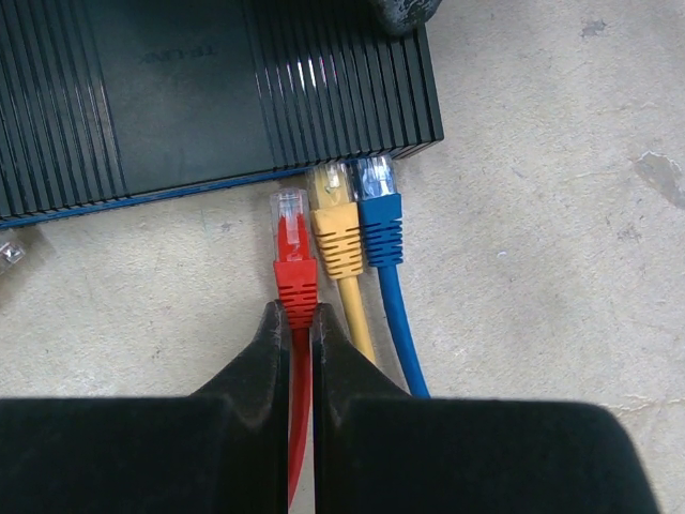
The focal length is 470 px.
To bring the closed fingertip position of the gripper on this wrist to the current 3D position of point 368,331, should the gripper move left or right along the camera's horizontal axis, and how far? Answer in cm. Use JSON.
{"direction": "right", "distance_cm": 2.1}

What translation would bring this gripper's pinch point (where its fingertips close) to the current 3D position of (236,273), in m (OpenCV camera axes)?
(-0.021, -0.023, 0.001)

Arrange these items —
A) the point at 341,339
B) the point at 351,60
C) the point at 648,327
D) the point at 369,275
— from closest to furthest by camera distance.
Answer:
the point at 341,339
the point at 351,60
the point at 369,275
the point at 648,327

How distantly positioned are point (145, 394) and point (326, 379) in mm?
86

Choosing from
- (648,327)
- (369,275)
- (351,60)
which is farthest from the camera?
(648,327)

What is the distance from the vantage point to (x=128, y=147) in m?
0.116

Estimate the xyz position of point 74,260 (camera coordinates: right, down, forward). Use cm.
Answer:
(-8.2, 0.1, 13.5)

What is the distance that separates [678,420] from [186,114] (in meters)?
0.222

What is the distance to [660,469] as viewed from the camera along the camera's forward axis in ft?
0.651

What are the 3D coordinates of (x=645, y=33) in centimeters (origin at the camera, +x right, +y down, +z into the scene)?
(11.6, -8.6, 18.7)

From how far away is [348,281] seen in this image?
14.5 cm

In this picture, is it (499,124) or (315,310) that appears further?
(499,124)

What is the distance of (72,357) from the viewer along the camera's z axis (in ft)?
0.447

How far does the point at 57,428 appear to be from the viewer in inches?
1.23

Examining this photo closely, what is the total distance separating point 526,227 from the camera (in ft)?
0.579

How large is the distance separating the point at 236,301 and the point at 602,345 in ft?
0.468

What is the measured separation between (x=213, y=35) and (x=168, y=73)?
0.015 metres

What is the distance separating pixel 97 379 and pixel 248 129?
90mm

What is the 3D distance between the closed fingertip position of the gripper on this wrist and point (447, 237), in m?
0.065

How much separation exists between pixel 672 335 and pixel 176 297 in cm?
19.5

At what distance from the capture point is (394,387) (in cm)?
8.3

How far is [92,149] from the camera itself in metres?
0.115

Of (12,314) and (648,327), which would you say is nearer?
(12,314)

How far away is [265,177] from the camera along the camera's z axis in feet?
0.443

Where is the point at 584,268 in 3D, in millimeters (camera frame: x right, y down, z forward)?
(92, 4, 184)

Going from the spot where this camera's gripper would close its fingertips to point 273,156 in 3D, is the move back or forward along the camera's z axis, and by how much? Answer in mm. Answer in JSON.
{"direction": "back", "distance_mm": 21}

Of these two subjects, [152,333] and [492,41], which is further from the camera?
[492,41]
